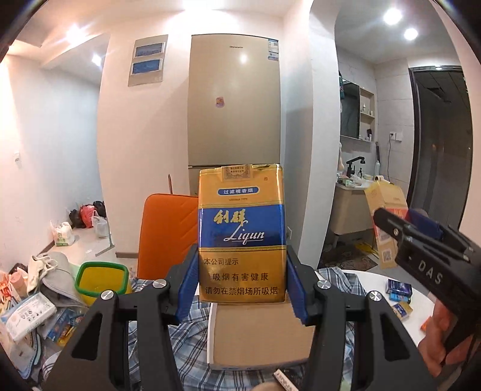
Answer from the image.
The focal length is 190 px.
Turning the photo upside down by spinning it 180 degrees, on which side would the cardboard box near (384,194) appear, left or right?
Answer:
Left
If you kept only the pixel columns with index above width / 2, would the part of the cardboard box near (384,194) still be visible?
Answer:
Yes
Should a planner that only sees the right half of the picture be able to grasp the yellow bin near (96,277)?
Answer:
No
